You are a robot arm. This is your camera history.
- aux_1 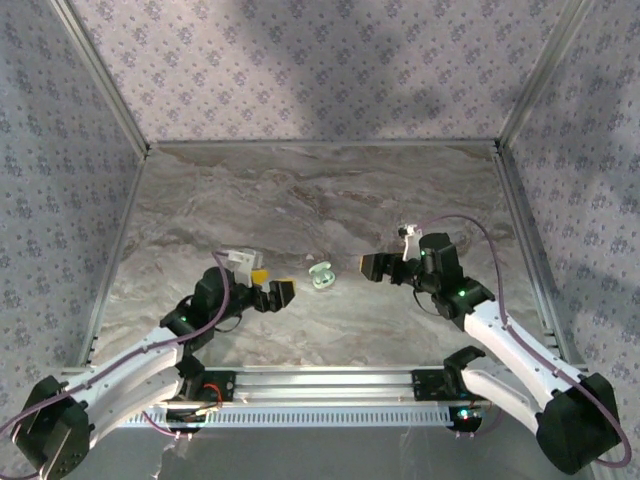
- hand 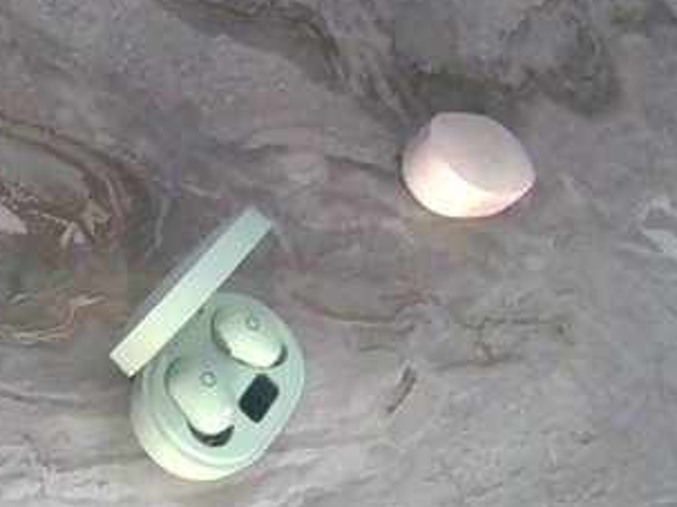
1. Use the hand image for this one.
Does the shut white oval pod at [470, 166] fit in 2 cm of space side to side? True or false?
false
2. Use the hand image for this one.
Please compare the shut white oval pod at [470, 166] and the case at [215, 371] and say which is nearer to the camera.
the case
